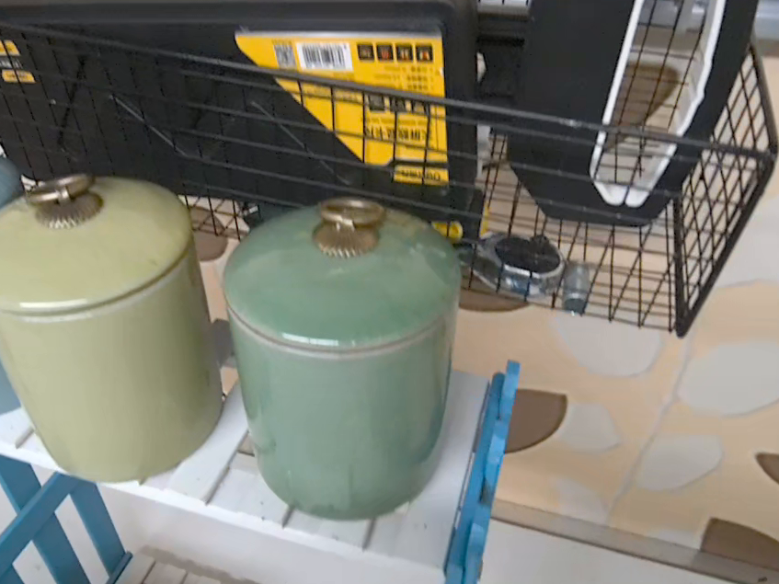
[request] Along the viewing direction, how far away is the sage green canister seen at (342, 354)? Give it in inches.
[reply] 7.3 inches
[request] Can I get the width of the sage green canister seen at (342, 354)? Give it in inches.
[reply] 2.8 inches
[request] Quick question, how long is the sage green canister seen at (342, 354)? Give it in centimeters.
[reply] 10.9 centimeters
